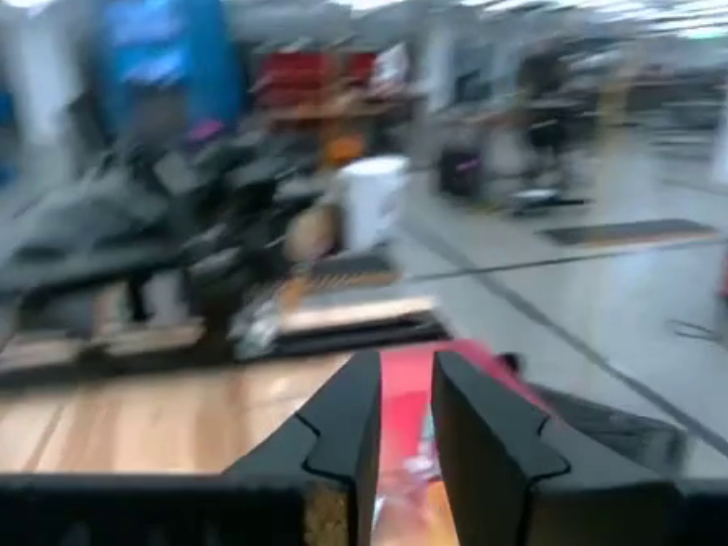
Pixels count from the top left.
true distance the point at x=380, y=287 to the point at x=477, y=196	2.43 metres
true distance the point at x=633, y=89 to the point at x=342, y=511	6.60 metres
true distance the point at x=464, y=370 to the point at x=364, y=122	5.77 metres
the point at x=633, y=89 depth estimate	5.65 metres
